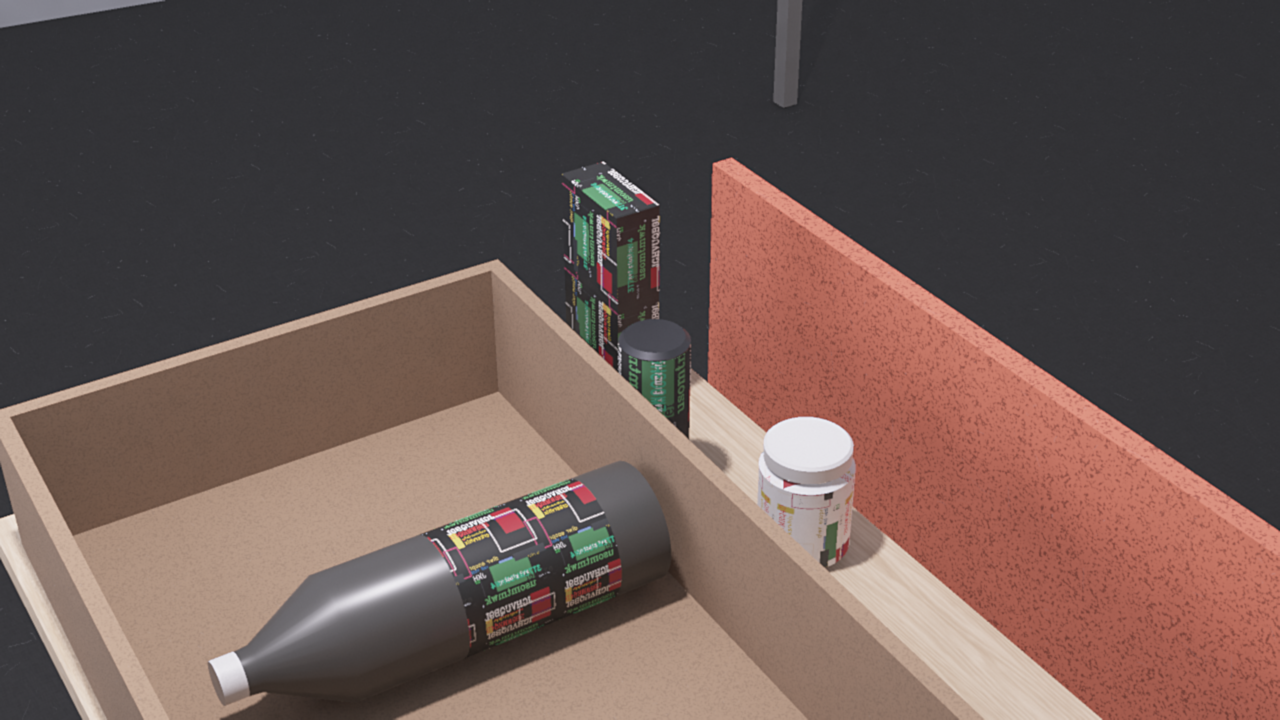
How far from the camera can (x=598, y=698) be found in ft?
3.772

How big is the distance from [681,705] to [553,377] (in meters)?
0.298

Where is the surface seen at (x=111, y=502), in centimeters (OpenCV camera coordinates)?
(-39.1, 10.6, 129.3)

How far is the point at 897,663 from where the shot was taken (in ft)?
3.325

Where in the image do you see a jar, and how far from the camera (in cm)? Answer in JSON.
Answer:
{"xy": [809, 484], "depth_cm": 121.3}

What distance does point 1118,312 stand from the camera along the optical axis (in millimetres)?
2769

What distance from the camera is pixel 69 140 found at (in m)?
3.279

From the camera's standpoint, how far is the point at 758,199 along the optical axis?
150.1 cm

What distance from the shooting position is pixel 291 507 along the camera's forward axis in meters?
1.316

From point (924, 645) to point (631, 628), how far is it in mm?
201

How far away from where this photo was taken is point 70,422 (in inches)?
48.90

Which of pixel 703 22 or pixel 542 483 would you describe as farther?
pixel 703 22

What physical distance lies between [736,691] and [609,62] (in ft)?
8.356

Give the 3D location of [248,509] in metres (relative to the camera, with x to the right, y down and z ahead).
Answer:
(-0.295, 0.113, 1.315)

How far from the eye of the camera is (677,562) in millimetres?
1236

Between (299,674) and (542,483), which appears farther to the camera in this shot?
(542,483)

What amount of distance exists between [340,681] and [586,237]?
41.9 centimetres

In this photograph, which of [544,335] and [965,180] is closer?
[544,335]
